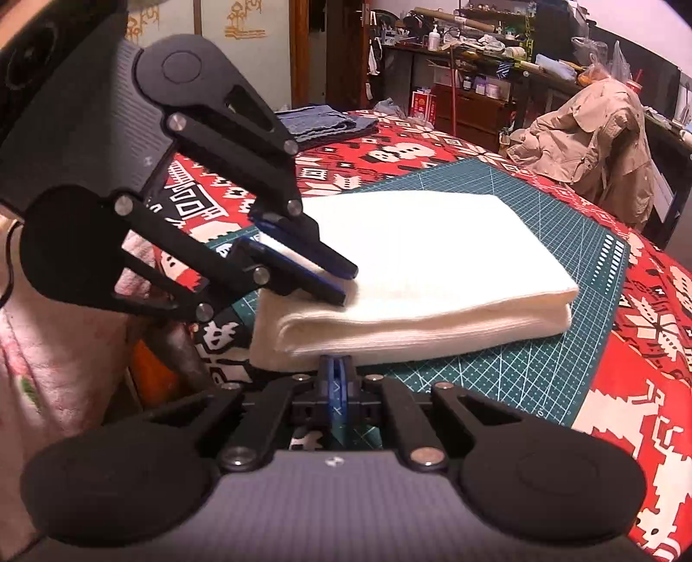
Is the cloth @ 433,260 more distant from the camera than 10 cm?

yes

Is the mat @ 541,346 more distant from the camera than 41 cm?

no

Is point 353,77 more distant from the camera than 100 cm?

yes

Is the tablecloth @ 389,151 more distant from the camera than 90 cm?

no

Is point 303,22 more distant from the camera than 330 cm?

no

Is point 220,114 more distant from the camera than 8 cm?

yes

